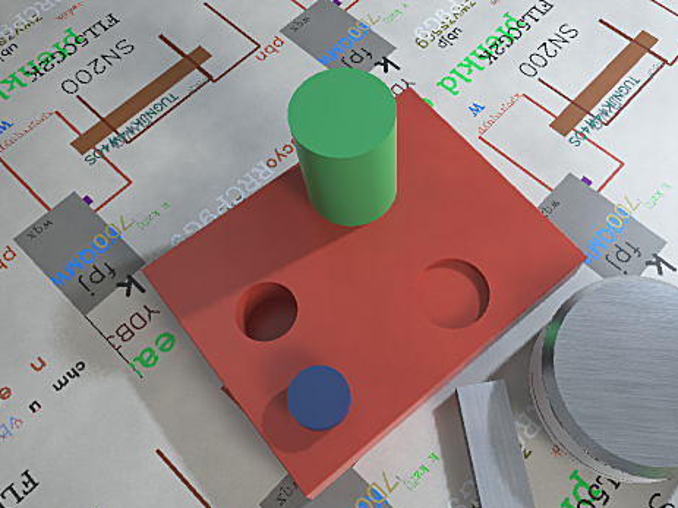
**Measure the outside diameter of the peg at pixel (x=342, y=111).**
About 4.4 cm

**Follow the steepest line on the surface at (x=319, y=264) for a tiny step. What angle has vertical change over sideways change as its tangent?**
About 0°

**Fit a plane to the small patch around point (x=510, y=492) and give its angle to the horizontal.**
About 0°

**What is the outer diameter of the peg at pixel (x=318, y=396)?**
About 2.6 cm

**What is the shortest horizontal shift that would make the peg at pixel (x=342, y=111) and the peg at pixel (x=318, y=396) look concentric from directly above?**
About 10.4 cm

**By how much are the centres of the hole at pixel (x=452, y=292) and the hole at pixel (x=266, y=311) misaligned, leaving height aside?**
About 8.4 cm

